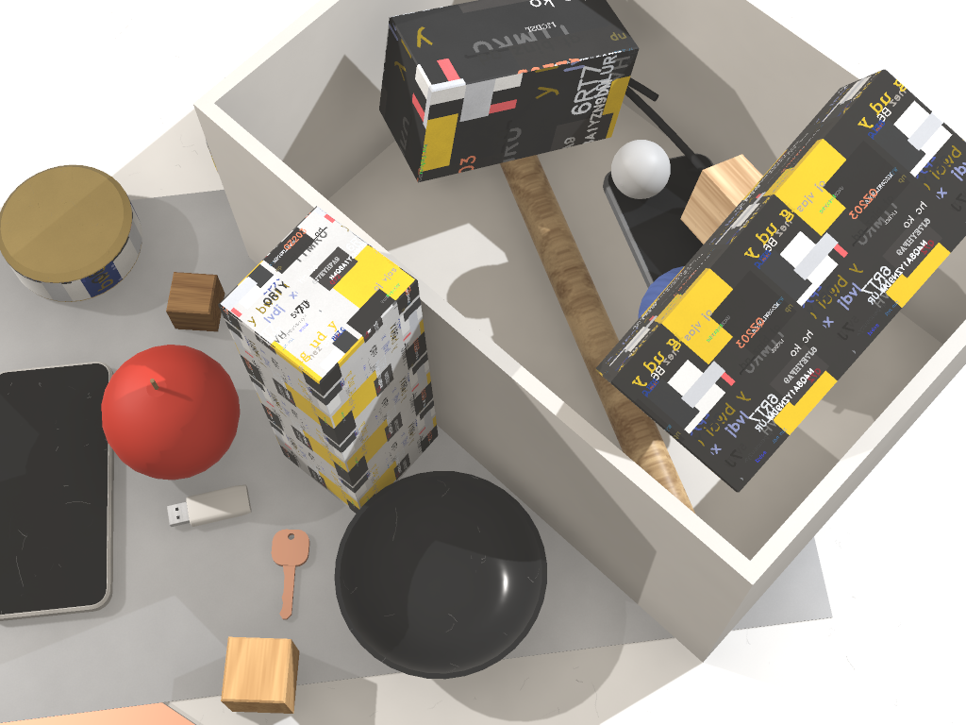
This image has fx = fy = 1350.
Query: What's the distance to the key at (290, 560) from the camera position?
Result: It's 78.6 cm away.
Query: How far back from the lens is the bowl at (441, 575)?
Result: Looks like 78.0 cm.
Query: Camera-to-point (123, 442) range?
Result: That's 76.0 cm.
